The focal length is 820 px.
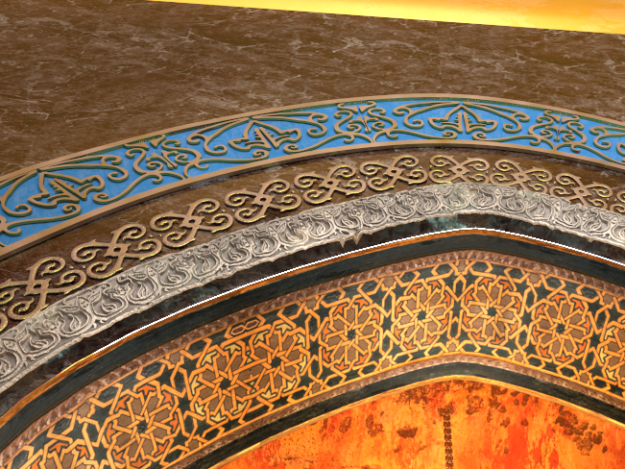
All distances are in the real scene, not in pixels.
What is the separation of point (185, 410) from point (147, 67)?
215cm

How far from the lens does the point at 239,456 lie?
14.5 ft

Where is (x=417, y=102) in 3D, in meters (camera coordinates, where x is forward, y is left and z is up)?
(4.90, -0.59, 0.78)

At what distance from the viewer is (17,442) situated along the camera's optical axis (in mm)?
3386

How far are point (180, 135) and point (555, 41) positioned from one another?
2.57 meters

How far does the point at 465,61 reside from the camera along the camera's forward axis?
17.4ft

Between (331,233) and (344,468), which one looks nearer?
(331,233)

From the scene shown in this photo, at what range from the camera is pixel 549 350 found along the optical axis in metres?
4.32

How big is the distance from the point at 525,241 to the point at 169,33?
274 cm

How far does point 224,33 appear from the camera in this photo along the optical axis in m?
5.54

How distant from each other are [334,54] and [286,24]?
48 centimetres

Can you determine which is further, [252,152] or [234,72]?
[234,72]

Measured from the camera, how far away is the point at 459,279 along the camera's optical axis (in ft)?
13.8

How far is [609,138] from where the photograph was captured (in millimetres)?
4592

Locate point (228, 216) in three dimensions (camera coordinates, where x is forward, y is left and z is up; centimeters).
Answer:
(410, 37, 8)

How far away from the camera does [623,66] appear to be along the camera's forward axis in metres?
5.27

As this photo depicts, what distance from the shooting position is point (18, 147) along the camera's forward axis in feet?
15.0

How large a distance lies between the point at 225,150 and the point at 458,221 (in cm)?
127

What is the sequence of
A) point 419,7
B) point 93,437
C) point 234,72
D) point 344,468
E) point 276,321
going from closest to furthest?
point 93,437 → point 276,321 → point 234,72 → point 419,7 → point 344,468

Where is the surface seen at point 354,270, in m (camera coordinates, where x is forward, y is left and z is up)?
(3.97, -0.20, -0.17)

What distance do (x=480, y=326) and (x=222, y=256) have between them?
1496 millimetres

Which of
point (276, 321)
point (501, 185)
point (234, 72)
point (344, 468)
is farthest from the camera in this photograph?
point (344, 468)

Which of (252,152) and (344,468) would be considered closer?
(252,152)
